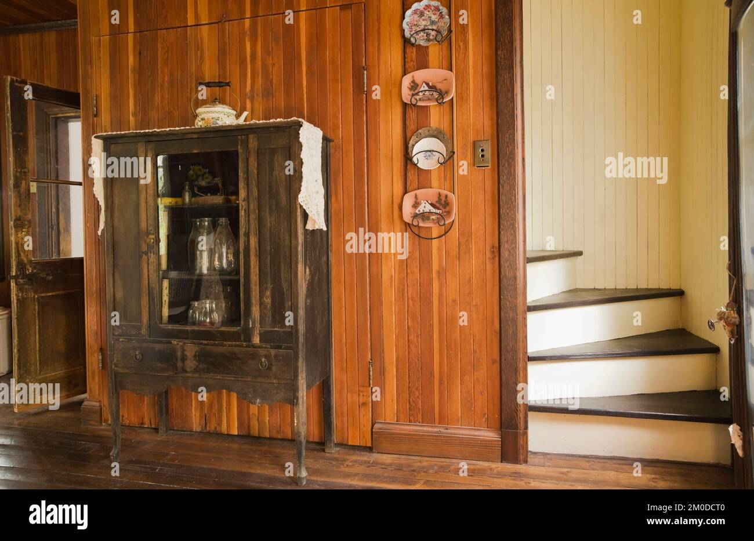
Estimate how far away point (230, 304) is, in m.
2.396
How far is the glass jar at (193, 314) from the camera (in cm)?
244.1
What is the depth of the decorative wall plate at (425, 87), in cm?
248.2
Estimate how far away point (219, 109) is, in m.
2.520
